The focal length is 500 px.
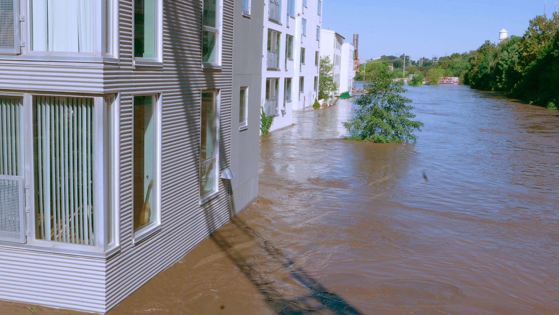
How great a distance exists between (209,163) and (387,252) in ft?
13.6

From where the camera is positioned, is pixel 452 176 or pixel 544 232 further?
pixel 452 176

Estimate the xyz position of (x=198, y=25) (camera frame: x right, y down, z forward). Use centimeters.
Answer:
(-149, -242, 922)

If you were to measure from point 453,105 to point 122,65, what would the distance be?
2288 inches

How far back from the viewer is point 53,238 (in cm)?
681

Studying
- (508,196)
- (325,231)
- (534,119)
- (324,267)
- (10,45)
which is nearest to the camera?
(10,45)

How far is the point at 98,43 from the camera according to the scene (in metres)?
6.26

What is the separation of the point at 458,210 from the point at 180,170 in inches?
348

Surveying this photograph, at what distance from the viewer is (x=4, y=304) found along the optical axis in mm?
6749

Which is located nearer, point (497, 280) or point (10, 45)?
point (10, 45)

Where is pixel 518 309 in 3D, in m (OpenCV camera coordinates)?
(3.81, 2.42, 8.03)

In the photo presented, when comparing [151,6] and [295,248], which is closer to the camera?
[151,6]

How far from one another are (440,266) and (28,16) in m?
8.13

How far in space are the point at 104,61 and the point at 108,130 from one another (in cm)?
92

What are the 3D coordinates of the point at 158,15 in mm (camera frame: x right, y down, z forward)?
(-1862, -2180, 7724)

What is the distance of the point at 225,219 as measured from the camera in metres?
11.3

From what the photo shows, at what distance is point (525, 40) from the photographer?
72257mm

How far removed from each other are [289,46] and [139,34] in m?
26.7

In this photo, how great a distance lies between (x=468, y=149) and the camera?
26192mm

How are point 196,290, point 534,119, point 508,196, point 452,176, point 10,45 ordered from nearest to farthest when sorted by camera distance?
1. point 10,45
2. point 196,290
3. point 508,196
4. point 452,176
5. point 534,119

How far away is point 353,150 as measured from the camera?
80.5 ft

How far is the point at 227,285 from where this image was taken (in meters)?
8.30

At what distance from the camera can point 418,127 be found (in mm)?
27128
